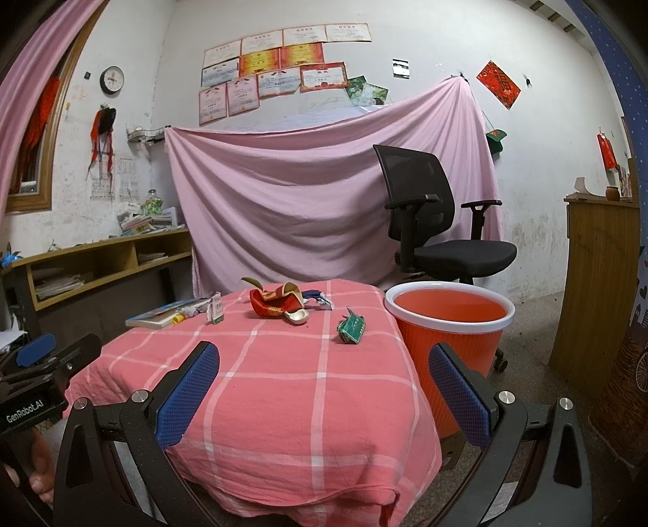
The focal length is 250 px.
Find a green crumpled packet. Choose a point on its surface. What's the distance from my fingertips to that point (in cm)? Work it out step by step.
Where the fingertips would meet: at (323, 339), depth ≈ 12.9 cm
Green crumpled packet: at (351, 327), depth ≈ 32.6 cm
Ahead = object depth − fingertip depth = 32.6 − 12.9 = 19.7 cm
Right of the fingertips ≈ 3.9 cm
Down from the fingertips ≈ 4.0 cm
Distance = √(ahead² + right² + down²) = √(19.7² + 3.9² + 4.0²) = 20.5 cm
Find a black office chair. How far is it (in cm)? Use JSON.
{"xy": [438, 227], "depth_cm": 116.8}
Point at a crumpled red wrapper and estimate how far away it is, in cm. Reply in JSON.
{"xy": [278, 304], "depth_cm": 41.0}
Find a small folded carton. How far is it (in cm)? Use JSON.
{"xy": [216, 311], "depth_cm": 42.3}
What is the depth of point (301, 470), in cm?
15.0
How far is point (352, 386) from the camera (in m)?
0.226
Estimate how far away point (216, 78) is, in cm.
115.4
